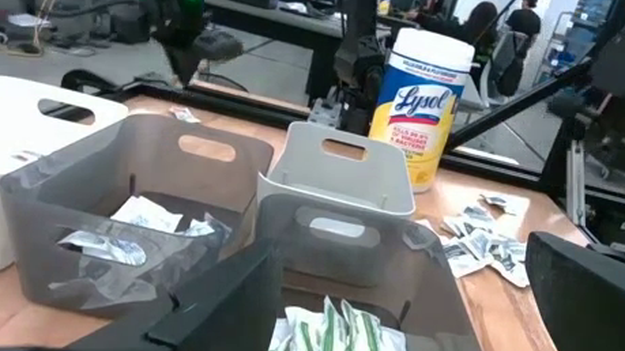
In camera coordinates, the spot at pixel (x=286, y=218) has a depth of 36 cm.
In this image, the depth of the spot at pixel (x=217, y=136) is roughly 45 cm.
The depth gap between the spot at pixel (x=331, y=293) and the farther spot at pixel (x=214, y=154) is 9 cm.
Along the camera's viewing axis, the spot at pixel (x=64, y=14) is 380 cm out.
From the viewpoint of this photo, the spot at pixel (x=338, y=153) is 60 cm away.
